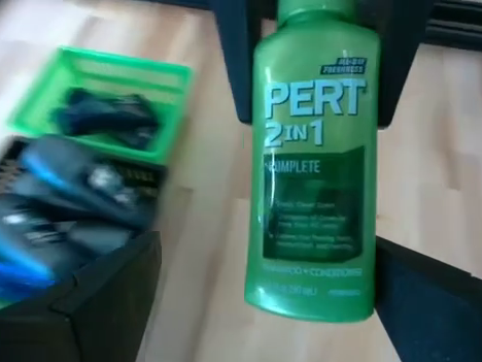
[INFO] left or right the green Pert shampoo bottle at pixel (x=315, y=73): right
